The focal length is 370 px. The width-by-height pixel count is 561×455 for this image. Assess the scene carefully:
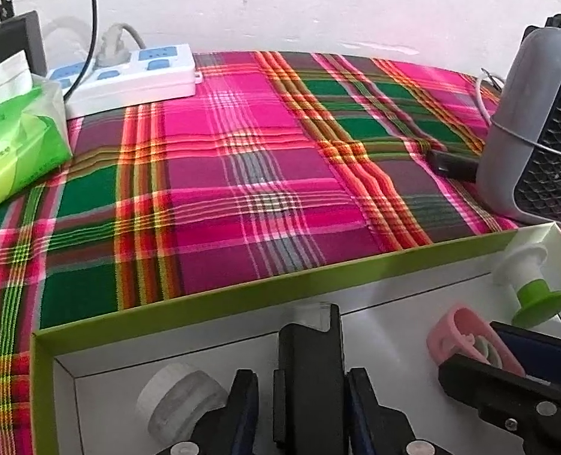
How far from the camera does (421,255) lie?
0.445ft

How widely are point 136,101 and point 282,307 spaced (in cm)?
22.3

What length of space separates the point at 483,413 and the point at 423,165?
7.33 inches

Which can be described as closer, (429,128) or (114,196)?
(114,196)

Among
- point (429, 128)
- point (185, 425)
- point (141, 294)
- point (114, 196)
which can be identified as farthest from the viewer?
point (429, 128)

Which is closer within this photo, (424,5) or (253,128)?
(253,128)

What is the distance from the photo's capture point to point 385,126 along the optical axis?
28.2 centimetres

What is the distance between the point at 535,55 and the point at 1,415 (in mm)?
301

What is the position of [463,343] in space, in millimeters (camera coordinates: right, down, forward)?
(70, 43, 124)

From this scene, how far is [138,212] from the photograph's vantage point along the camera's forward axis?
179 millimetres

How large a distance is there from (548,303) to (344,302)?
0.095 metres

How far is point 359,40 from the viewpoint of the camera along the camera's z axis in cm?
42.1

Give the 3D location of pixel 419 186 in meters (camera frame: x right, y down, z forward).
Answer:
(0.088, -0.028, 0.224)

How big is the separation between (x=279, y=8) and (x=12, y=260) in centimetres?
37.4

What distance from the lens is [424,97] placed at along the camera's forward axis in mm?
347

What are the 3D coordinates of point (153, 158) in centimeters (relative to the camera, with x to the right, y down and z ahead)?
(-7.7, -4.4, 21.5)

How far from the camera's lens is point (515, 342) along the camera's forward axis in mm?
123

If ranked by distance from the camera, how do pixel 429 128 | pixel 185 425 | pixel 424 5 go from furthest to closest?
pixel 424 5
pixel 429 128
pixel 185 425

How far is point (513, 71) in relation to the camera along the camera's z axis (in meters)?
0.167

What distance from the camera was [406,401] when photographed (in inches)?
4.83

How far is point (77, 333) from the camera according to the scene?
100mm

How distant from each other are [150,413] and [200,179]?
0.137m

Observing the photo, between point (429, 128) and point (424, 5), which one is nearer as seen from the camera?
point (429, 128)
